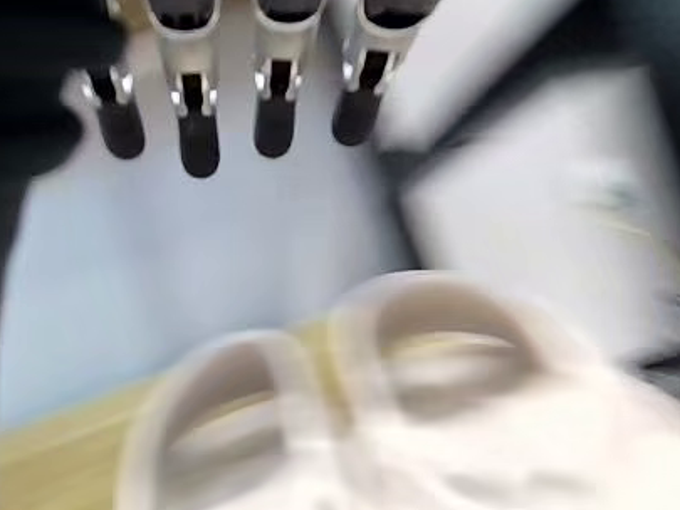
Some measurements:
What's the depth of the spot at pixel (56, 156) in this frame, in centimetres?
5.8 cm

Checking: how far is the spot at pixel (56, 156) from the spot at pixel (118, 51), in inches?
0.6 in

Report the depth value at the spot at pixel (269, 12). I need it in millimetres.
130 mm

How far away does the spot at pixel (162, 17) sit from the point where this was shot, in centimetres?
11.8 cm

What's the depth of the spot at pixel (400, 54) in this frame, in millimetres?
138 mm

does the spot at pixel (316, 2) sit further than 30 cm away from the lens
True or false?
false

